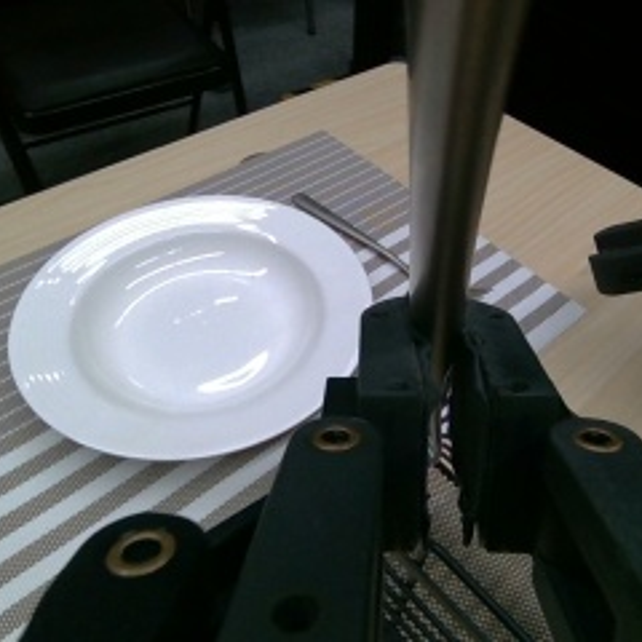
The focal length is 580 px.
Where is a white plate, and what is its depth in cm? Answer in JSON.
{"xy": [183, 338], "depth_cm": 37.0}
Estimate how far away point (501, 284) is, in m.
0.43
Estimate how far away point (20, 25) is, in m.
1.09
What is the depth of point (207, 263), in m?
0.41
